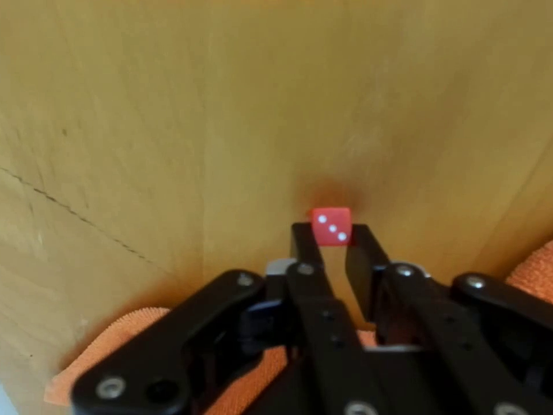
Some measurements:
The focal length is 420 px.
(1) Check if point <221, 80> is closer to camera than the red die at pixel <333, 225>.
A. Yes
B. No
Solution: A.
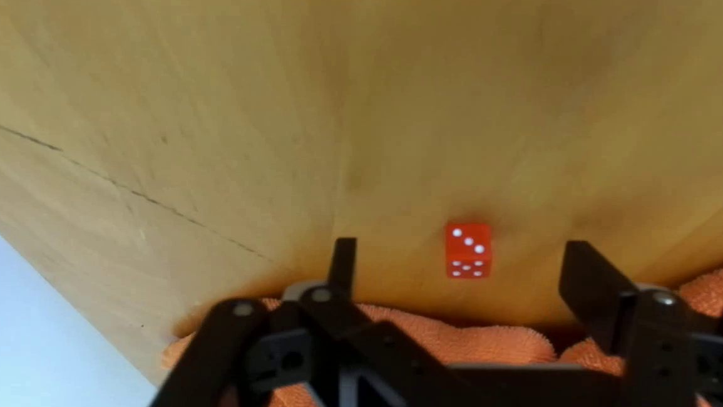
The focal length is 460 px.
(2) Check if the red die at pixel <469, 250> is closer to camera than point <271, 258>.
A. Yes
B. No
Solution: A.
